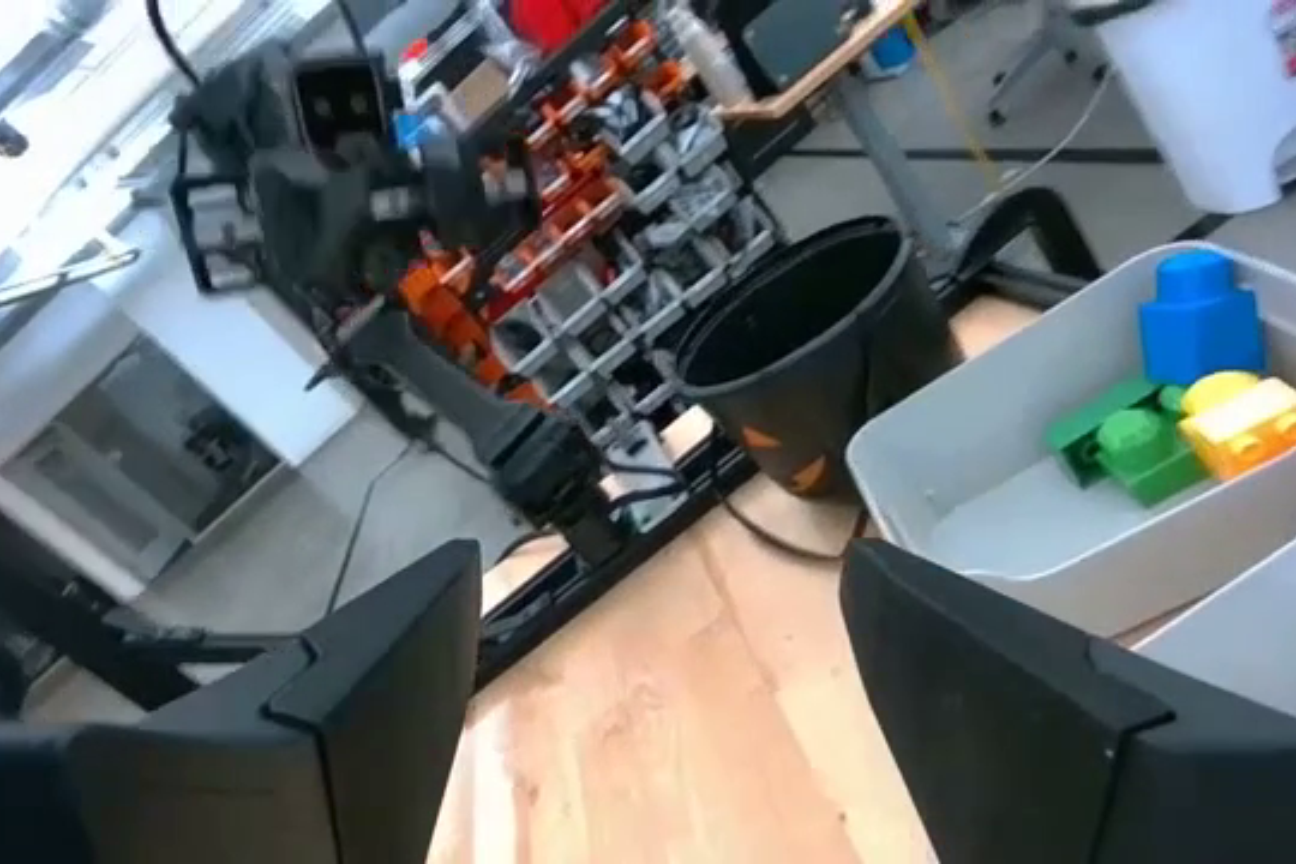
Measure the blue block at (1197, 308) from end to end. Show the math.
True size: about 5.8 cm
Edge pixels: (1189, 252), (1207, 373)
Size in the image = sqrt((1207 - 1189)^2 + (373 - 252)^2) = 122 px
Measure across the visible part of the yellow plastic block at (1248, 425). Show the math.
True size: about 2.8 cm
Edge pixels: (1233, 395), (1267, 461)
Size in the image = sqrt((1267 - 1233)^2 + (461 - 395)^2) = 74 px
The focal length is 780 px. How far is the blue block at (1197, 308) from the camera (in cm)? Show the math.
Distance from the camera = focal length * true size / size in the image = 780 * 5.8 / 122 = 37.1 cm
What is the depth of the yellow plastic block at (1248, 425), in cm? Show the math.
Distance from the camera = focal length * true size / size in the image = 780 * 2.8 / 74 = 29.5 cm
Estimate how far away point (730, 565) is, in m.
0.570
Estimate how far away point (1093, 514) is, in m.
0.393
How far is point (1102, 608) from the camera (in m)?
0.329
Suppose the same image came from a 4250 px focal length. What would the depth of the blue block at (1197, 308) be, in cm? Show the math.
Distance from the camera = focal length * true size / size in the image = 4250 * 5.8 / 122 = 202.0 cm
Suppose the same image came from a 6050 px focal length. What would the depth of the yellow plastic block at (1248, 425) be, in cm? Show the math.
Distance from the camera = focal length * true size / size in the image = 6050 * 2.8 / 74 = 228.9 cm
